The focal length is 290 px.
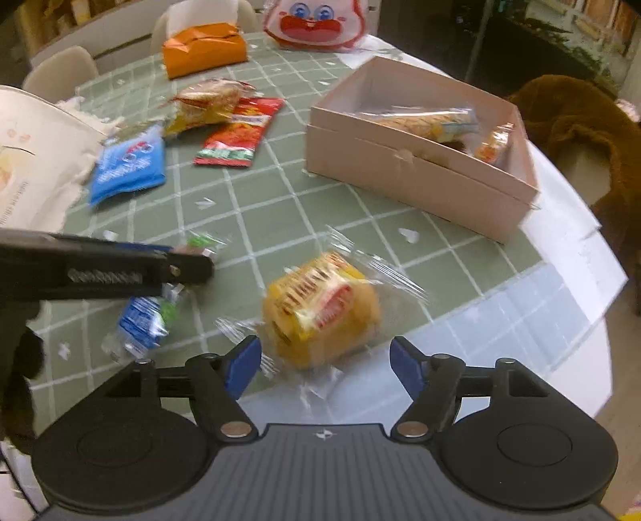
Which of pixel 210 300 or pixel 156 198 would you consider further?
pixel 156 198

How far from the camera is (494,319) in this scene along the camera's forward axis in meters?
0.199

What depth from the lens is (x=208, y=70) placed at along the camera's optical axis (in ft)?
1.387

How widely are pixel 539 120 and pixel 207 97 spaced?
726 millimetres

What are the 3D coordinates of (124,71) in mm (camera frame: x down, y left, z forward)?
(-419, 421, 418)

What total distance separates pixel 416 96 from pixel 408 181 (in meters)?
0.178

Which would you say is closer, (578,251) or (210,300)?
(210,300)

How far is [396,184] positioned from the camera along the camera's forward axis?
0.239 meters

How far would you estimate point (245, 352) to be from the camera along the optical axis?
108mm

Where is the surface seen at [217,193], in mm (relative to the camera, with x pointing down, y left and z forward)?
(-69, 96, 252)

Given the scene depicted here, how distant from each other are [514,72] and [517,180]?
83.28 inches

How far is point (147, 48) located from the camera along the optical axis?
2.772 ft

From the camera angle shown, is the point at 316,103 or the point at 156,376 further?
the point at 316,103

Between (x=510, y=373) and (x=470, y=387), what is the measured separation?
0.045 ft

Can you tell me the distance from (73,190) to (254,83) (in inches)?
11.69

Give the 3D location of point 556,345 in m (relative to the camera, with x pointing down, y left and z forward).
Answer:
(0.062, -0.193, 0.187)

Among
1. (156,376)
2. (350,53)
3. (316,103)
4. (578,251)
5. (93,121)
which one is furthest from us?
(350,53)

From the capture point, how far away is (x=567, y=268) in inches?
9.05

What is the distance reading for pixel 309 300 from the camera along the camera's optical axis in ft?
0.458

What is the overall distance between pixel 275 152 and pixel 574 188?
2.159 feet

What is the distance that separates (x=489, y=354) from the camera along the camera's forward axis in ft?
0.605

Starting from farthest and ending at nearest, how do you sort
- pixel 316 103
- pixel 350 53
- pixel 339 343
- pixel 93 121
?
1. pixel 350 53
2. pixel 93 121
3. pixel 316 103
4. pixel 339 343

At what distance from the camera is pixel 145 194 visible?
25.0 centimetres
